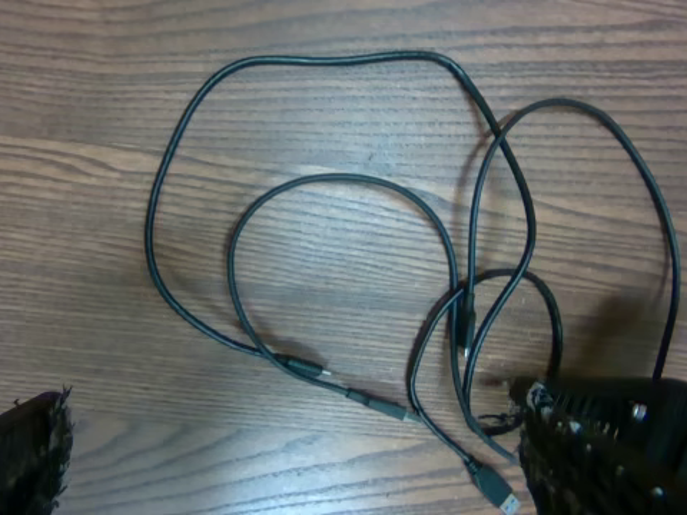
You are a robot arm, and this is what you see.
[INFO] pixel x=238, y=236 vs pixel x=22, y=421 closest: Pixel x=22, y=421.
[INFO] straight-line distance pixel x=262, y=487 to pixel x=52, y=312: 17cm.
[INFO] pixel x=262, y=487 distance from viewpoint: 29cm.
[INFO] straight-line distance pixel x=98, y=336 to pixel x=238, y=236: 10cm.
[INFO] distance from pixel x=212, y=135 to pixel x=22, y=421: 22cm.
